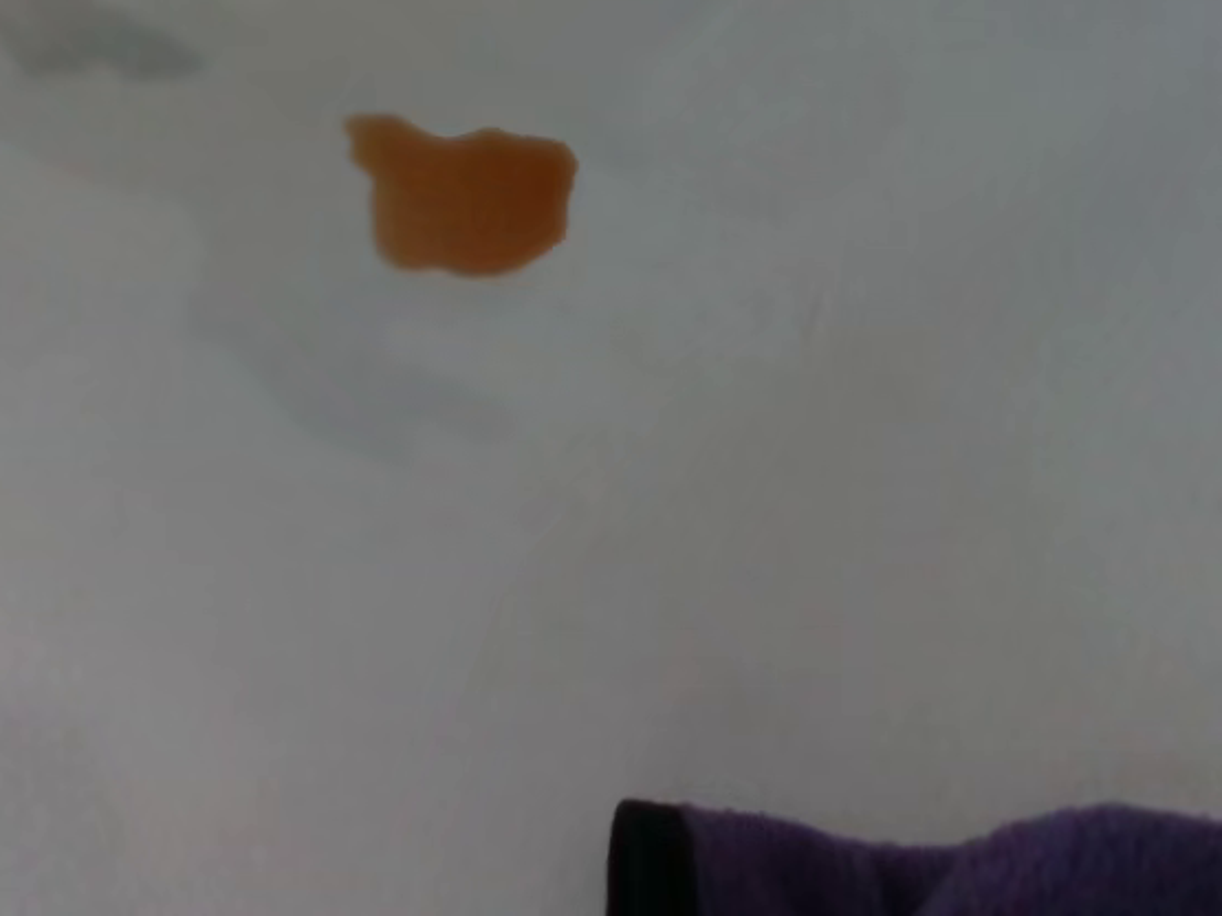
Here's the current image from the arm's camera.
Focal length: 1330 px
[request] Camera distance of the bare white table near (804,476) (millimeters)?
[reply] ~254 mm
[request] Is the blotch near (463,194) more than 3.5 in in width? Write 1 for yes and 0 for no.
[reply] 0
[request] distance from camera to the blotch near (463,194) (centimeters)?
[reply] ~29.4 cm
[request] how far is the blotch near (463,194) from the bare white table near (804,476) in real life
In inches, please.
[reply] ~3.9 in
